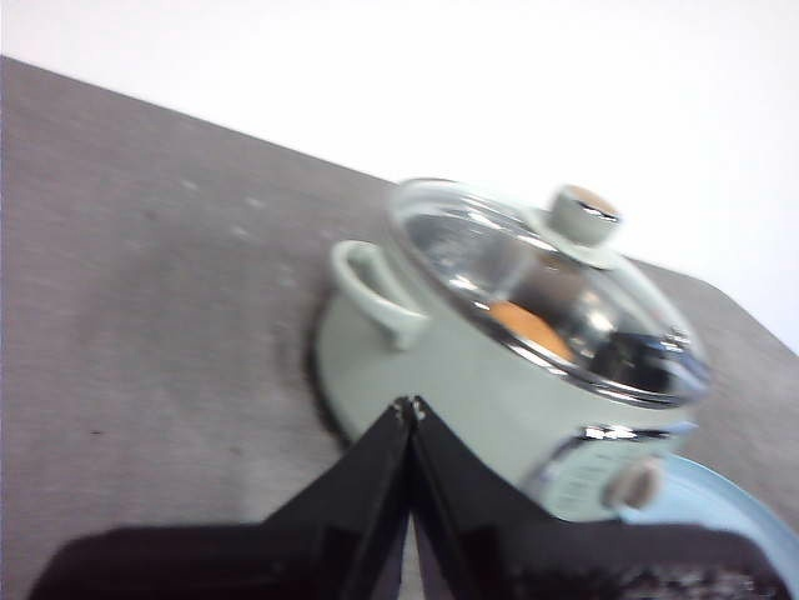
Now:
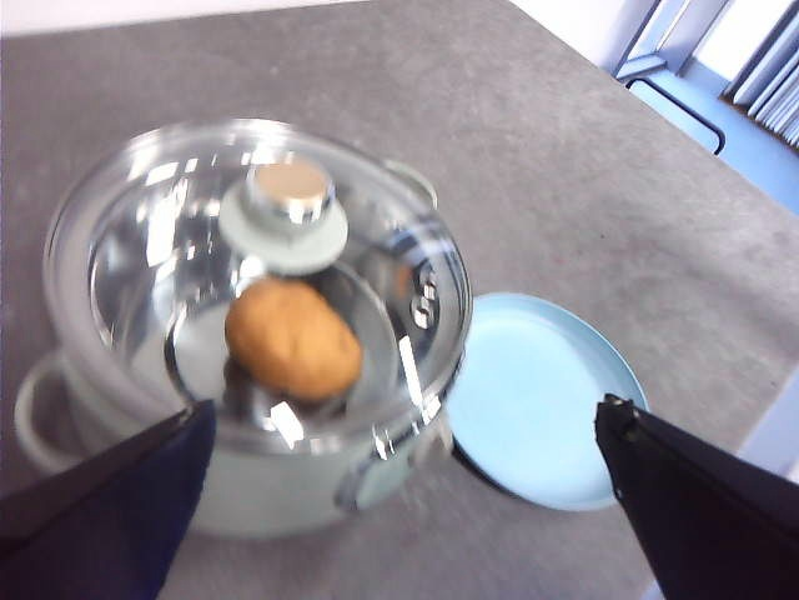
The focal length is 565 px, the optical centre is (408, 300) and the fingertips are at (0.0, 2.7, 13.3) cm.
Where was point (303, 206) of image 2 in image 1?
[600, 209]
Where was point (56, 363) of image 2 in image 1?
[367, 250]
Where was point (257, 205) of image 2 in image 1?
[566, 196]
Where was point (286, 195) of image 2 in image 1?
[589, 199]
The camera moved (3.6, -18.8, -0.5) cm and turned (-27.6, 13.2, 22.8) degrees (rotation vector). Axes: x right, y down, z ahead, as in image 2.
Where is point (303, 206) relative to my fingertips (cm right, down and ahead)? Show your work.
Same point in image 1: (600, 209)
Lens distortion: small
With the camera's turn undone = (600, 209) rotated by (27.6, -13.2, -22.8) degrees = (373, -164)
Parallax in y = -164 − 206 = -370 px
Pixels from centre = -164 − 300 = -464 px
Depth = (focal length × move down − pixels from centre × move ahead) / parallax = (565 × (-18.8) − (-464) × (-0.5)) / (-370) = (-10622 − 232) / (-370) = -10854 / (-370) = 29.3 cm
Right of the camera = (x − centre x) × depth / focal length = (303 − 408) × 29.3 / 565 = -5.4 cm
Down from the camera = (y − centre y) × depth / focal length = (206 − 300) × 29.3 / 565 = -4.9 cm
Offset = (right, down, depth) − fingertips = (-5.4, -4.9, 29.3) − (0.0, 2.7, 13.3) = (-5.4, -7.6, 16.0) cm
Would the fingertips close on that exact spot? no
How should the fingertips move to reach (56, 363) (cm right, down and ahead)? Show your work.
Same point in image 1: (367, 250)
Lens distortion: small
With the camera's turn undone = (367, 250) rotated by (27.6, -13.2, -22.8) degrees = (130, -9)
Parallax in y = -9 − 363 = -372 px
Pixels from centre = -9 − 300 = -309 px
Depth = (focal length × move down − pixels from centre × move ahead) / parallax = (565 × (-18.8) − (-309) × (-0.5)) / (-372) = (-10622 − 154.5) / (-372) = -10776.5 / (-372) = 29.0 cm
Right of the camera ≈ -17.9 cm
Down from the camera ≈ 3.2 cm
Offset = (right, down, depth) − fingertips = (-17.9, 3.2, 29.0) − (0.0, 2.7, 13.3) = (-17.9, 0.5, 15.7) cm
Would the fingertips close on that exact spot? no
